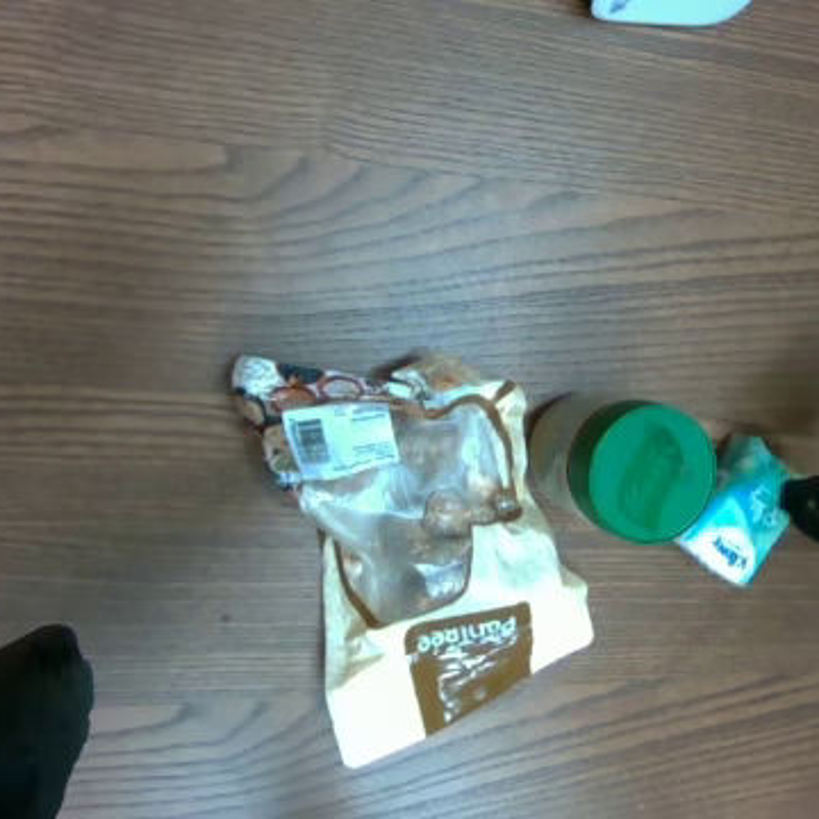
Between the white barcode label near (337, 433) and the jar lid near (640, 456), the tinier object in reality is the white barcode label.
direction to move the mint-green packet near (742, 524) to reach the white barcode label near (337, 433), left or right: left
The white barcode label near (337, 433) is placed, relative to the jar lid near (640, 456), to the left in this shot.
